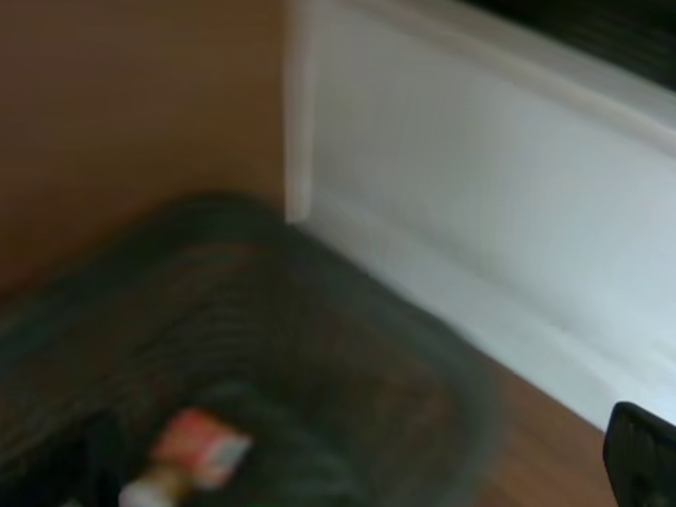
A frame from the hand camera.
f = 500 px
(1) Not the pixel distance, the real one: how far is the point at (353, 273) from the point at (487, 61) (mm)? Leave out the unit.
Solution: 258
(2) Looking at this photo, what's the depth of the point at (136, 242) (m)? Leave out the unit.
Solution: 0.379
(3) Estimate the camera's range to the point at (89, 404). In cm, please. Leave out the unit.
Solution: 40.8
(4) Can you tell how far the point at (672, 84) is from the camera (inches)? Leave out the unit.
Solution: 17.4
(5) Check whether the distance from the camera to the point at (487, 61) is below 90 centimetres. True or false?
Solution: true
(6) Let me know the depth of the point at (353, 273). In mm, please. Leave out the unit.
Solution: 382
